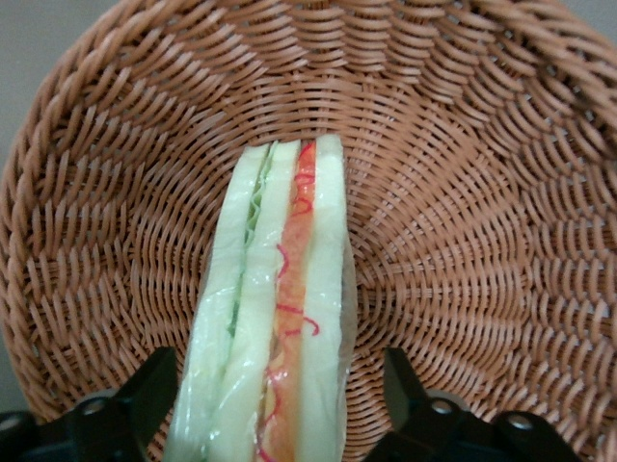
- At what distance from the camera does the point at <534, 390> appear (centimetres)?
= 18.9
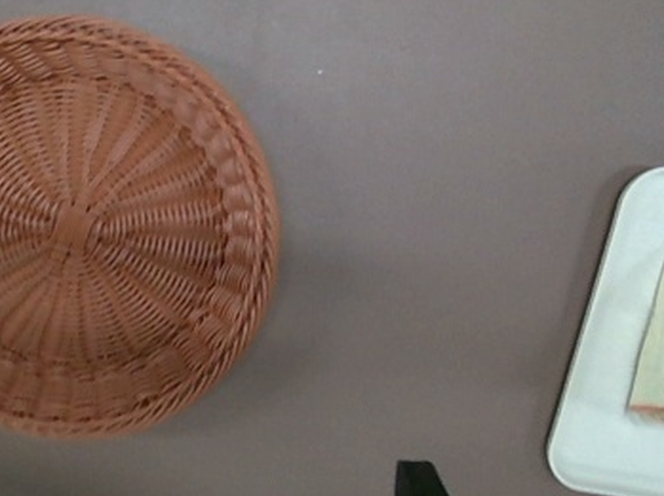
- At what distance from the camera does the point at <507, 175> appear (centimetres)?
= 57.6
